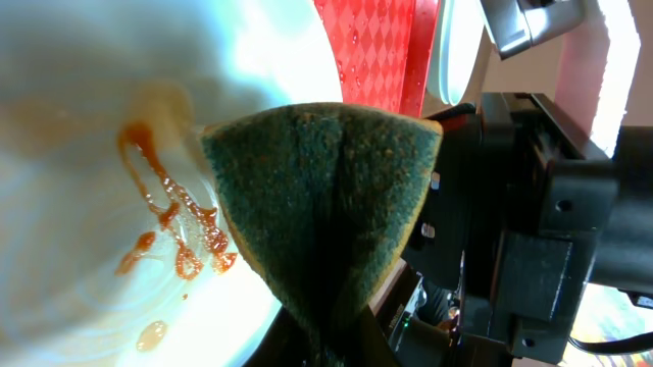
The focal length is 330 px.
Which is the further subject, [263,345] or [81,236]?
[81,236]

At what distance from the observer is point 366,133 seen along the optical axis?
66 mm

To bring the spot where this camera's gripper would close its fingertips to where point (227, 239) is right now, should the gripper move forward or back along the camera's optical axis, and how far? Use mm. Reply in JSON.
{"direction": "forward", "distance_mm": 38}

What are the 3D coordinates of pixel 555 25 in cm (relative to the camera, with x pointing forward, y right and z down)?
(9.3, 6.5, -4.5)

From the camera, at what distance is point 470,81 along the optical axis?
1.849 ft

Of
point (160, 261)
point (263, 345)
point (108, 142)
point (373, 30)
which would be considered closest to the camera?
point (263, 345)

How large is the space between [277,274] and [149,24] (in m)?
0.072

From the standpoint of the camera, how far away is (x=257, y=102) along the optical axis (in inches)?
4.99

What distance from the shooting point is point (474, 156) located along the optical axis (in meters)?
0.105

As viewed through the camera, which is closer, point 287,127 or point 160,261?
point 287,127

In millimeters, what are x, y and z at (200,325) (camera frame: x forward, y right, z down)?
(133, -51, 57)

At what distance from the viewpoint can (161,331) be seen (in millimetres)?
116

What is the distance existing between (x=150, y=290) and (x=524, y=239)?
114 mm

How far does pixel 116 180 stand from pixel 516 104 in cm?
13.2

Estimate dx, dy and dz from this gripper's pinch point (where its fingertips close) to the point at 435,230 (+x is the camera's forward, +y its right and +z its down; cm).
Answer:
(2.9, 4.2, -1.6)

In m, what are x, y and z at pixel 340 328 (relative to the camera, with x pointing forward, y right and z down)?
(0.067, 0.003, 0.029)

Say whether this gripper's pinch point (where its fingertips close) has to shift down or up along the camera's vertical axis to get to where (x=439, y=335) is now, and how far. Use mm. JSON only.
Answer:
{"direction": "down", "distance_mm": 154}

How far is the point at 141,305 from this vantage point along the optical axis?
106 millimetres

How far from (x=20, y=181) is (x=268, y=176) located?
0.055 m

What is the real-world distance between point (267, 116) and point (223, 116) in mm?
53

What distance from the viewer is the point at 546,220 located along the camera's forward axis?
0.082 metres

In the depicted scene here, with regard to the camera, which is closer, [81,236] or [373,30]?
[81,236]

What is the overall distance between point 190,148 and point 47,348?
2.55 inches

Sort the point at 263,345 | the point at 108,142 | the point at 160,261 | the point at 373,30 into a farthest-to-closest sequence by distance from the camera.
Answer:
the point at 373,30, the point at 160,261, the point at 108,142, the point at 263,345

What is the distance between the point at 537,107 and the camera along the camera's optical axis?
0.115 meters

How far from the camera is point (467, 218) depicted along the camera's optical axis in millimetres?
114

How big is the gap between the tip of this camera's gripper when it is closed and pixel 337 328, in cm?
2.9
